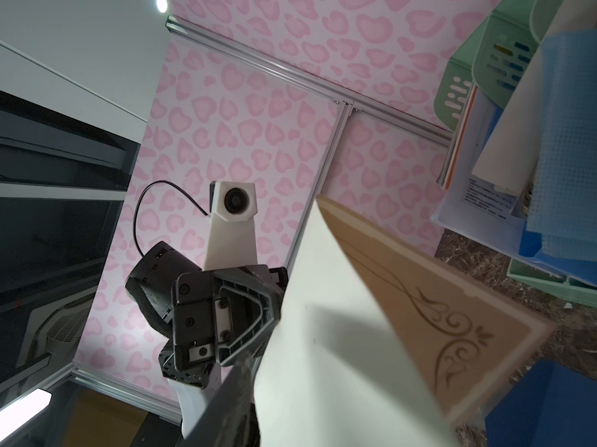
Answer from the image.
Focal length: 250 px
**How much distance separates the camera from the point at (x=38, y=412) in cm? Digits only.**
63.2

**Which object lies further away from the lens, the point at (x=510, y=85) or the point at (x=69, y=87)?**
point at (x=69, y=87)

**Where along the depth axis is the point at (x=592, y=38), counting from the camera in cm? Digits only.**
17.7

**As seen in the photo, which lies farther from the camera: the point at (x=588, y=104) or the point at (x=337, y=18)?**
point at (x=337, y=18)

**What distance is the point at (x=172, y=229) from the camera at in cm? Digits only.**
78.7

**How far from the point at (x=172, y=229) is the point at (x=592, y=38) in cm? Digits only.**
86.9

